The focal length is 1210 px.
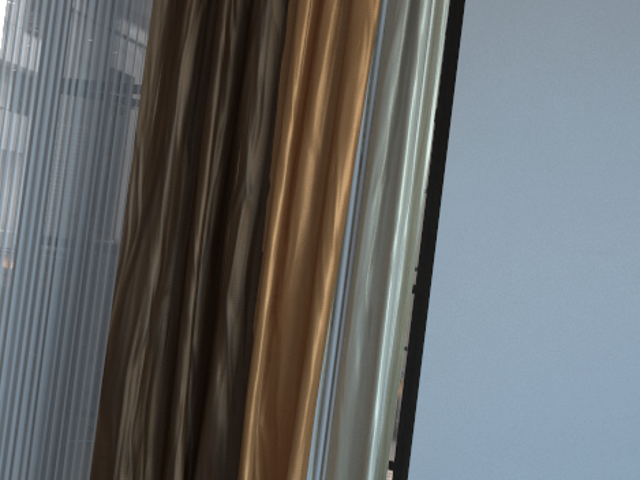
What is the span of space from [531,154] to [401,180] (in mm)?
367

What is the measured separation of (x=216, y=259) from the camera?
3.40 meters

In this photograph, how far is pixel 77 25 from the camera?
358cm

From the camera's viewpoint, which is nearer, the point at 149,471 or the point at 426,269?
the point at 149,471

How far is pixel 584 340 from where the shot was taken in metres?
3.28

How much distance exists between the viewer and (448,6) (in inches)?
131

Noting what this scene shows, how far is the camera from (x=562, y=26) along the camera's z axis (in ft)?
10.9

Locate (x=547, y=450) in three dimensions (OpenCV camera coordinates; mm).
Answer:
(606, 562, 3291)

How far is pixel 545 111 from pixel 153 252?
1.14 metres

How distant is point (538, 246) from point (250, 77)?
917mm

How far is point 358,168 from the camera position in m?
3.37

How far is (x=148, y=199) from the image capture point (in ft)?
11.0

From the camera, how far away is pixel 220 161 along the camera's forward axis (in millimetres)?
3422

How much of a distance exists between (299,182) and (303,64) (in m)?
0.33

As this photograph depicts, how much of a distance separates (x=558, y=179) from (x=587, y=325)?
40 cm

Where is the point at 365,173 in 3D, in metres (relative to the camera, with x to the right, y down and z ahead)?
(0.12, -0.18, 3.36)

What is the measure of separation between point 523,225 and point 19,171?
1497mm

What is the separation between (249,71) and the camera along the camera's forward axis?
3371 millimetres

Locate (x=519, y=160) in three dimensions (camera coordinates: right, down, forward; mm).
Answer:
(541, -219, 3328)

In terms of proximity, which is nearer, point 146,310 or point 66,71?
point 146,310

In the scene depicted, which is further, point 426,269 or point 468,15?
point 426,269
